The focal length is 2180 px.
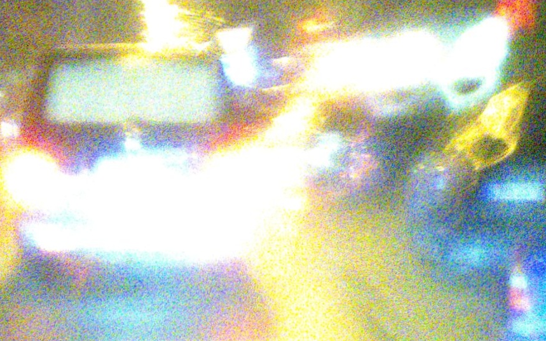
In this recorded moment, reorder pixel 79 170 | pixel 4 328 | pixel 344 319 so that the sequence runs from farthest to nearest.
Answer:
pixel 79 170, pixel 344 319, pixel 4 328

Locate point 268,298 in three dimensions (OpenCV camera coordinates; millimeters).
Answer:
(-35, 972, 16745)

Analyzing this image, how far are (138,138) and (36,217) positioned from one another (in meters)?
1.00

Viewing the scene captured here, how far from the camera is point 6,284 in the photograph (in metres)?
17.5

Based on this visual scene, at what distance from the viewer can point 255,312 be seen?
16.3 meters

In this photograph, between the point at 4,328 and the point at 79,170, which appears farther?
the point at 79,170

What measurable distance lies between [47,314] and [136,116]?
1708 millimetres

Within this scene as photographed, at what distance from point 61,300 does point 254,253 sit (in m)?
1.53

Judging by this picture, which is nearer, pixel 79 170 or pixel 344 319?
pixel 344 319

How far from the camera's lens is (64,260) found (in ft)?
55.1

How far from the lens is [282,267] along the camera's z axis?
16824 mm

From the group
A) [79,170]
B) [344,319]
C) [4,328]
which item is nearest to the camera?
[4,328]

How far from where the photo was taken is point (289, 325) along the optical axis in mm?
14387

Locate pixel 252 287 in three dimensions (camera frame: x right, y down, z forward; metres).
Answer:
(-0.16, 0.92, 17.09)

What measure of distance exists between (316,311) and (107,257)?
2097 millimetres

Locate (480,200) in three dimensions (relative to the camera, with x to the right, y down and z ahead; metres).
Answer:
(1.36, 0.20, 14.42)

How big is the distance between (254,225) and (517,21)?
42.7m

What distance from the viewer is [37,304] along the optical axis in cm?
1595

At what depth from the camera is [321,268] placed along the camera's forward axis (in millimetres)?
19176

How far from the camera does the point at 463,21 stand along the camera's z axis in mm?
63713

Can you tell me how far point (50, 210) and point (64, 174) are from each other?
0.31m

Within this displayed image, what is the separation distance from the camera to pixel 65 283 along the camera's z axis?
55.8 ft
